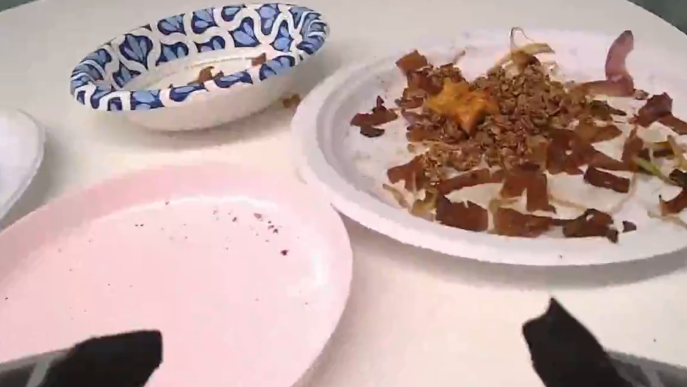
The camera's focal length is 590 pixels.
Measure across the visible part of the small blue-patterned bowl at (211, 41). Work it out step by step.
True span ≈ 16.2 cm
Opposite edges: (77, 99), (326, 37)
Span in pixels = √((326 - 77)² + (99 - 37)²) = 257 px
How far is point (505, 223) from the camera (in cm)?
27.1
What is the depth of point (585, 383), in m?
0.087
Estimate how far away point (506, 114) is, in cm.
34.3
